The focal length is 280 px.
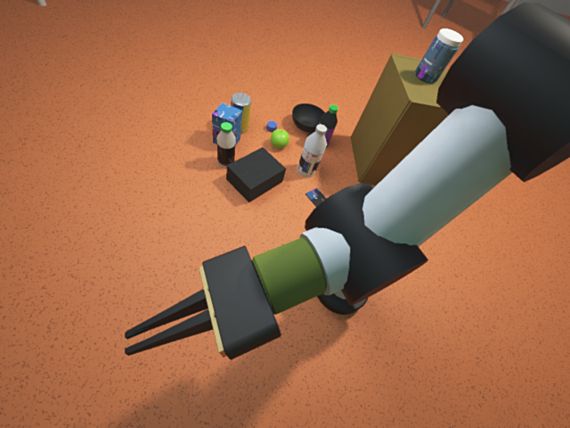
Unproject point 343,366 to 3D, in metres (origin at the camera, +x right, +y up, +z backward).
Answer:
(0.133, -0.349, -0.632)

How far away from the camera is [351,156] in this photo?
103.3 cm

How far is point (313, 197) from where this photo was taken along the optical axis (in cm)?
88.9

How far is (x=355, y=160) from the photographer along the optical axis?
3.324 feet

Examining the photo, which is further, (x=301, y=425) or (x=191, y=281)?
(x=191, y=281)

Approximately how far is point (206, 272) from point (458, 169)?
29.3 cm

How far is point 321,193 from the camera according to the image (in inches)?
35.60

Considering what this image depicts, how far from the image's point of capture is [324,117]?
930mm

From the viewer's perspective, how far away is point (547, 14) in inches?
8.95

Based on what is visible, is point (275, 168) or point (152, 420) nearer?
point (152, 420)

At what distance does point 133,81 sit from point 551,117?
120.7 centimetres

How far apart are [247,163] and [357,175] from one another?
403 millimetres

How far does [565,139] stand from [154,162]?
0.892 metres

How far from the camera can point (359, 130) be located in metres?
1.011

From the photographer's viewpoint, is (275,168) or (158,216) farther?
(275,168)

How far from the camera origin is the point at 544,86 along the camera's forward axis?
0.699 feet

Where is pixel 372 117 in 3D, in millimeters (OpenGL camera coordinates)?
(289, 318, -910)
